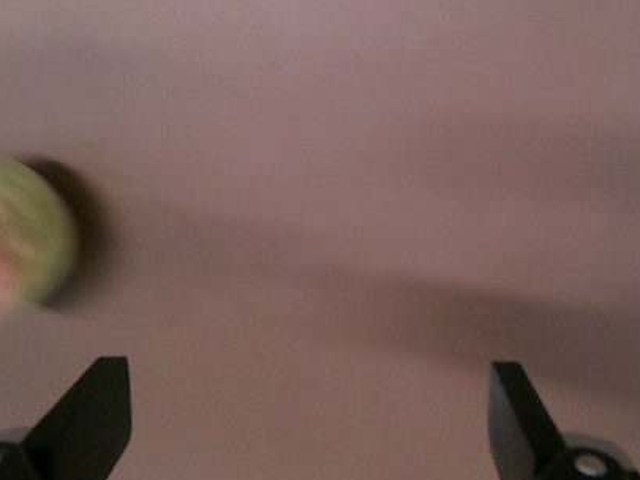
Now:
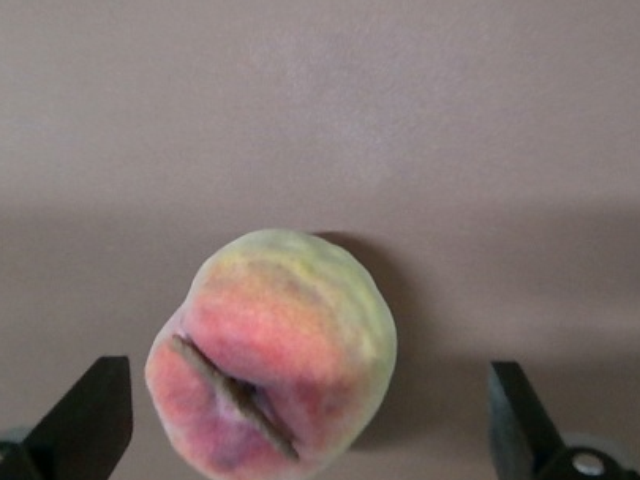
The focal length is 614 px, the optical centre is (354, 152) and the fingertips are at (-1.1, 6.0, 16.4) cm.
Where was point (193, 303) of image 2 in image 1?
out of view
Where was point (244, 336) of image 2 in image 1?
out of view
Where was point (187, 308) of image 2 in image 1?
out of view
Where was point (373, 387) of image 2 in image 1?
[30, 275]
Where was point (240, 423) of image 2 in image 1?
out of view
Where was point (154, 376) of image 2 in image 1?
out of view
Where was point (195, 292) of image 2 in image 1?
out of view
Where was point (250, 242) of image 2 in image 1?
out of view
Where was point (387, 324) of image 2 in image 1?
[54, 233]
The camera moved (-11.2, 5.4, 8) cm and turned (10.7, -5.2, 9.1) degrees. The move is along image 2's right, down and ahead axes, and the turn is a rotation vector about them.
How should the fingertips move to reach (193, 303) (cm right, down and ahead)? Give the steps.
Match in image 1: out of view, so can't triangulate
Depth by eye ≈ 18.2 cm
Right of the camera = (x − centre x) × depth ÷ focal length = (193 − 354) × 18.2 ÷ 614 = -4.8 cm
Down from the camera = (y − centre y) × depth ÷ focal length = (303 − 152) × 18.2 ÷ 614 = 4.5 cm
Offset = (right, down, depth) − fingertips = (-4.8, 4.5, 18.2) − (-1.1, 6.0, 16.4) = (-3.7, -1.5, 1.8) cm
Would closing now pinch that exact spot? no
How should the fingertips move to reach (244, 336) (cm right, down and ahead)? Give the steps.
Match in image 1: out of view, so can't triangulate
Depth by eye ≈ 17.2 cm
Right of the camera = (x − centre x) × depth ÷ focal length = (244 − 354) × 17.2 ÷ 614 = -3.1 cm
Down from the camera = (y − centre y) × depth ÷ focal length = (336 − 152) × 17.2 ÷ 614 = 5.2 cm
Offset = (right, down, depth) − fingertips = (-3.1, 5.2, 17.2) − (-1.1, 6.0, 16.4) = (-2.0, -0.8, 0.8) cm
Would closing now pinch that exact spot? maybe
